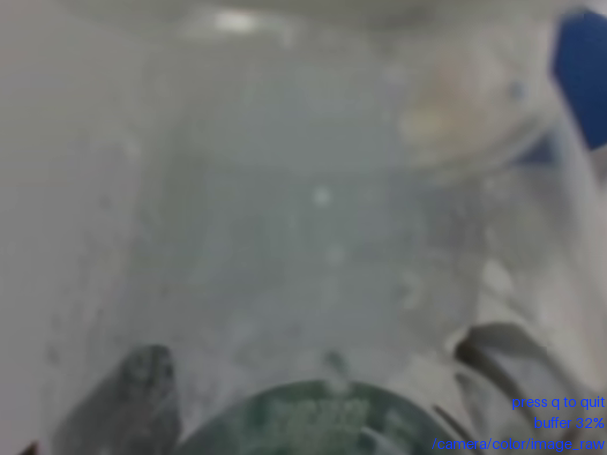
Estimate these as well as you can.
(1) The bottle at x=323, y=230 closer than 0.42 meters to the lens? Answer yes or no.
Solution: yes
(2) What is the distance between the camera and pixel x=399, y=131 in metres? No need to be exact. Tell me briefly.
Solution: Pixel x=399, y=131 is at a depth of 0.32 meters.
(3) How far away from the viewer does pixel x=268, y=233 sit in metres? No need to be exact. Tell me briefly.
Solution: Measured from the camera, pixel x=268, y=233 is 0.29 meters away.
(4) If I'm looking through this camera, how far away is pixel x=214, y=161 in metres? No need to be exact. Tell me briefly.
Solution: Judging by eye, pixel x=214, y=161 is 0.30 meters from the camera.
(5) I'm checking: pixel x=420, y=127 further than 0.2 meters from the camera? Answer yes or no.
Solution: yes
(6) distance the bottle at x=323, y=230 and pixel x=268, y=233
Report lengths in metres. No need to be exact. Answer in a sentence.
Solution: The direct distance between the bottle at x=323, y=230 and pixel x=268, y=233 works out to 0.02 meters.
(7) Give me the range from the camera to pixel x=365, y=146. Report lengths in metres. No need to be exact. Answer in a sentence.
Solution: From where the picture was taken, pixel x=365, y=146 is about 0.32 meters away.
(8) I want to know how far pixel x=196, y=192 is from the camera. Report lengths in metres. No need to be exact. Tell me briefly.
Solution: Along the camera's viewing axis, pixel x=196, y=192 is 0.29 meters out.
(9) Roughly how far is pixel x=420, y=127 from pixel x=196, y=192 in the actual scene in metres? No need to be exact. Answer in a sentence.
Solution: The direct distance between pixel x=420, y=127 and pixel x=196, y=192 works out to 0.11 meters.
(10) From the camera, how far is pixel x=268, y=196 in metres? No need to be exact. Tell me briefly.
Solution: Judging by eye, pixel x=268, y=196 is 0.30 meters from the camera.
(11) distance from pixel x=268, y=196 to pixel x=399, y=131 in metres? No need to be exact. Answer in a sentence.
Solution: A string stretched from pixel x=268, y=196 to pixel x=399, y=131 would measure 0.07 meters.
